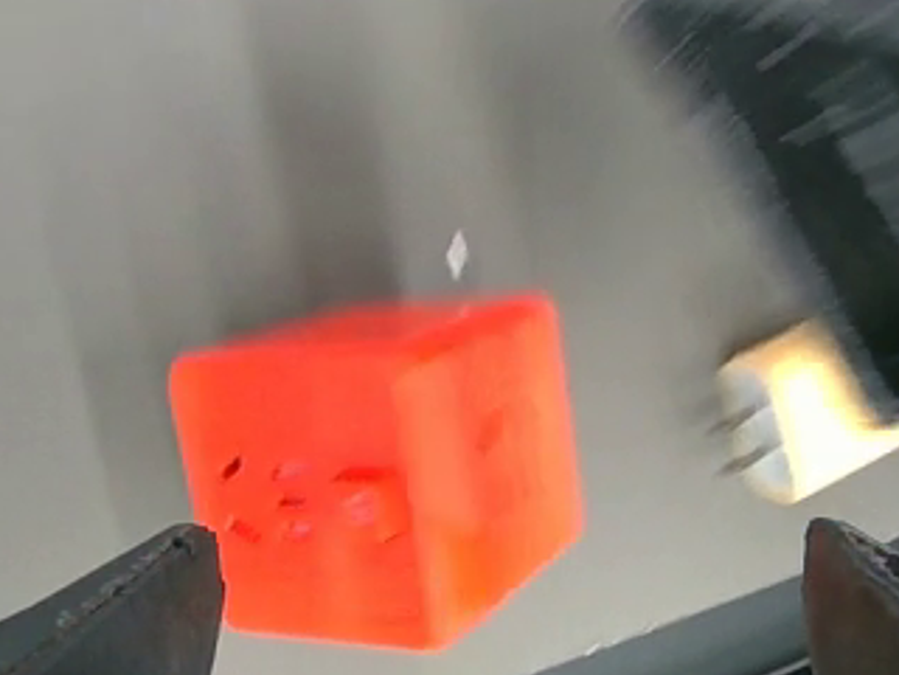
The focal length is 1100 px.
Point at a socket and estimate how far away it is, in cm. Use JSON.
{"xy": [380, 471], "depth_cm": 20.9}
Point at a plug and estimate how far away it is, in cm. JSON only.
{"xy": [802, 417], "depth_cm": 31.0}
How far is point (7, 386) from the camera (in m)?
0.250
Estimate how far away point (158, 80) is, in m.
0.254
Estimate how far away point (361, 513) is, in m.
0.212
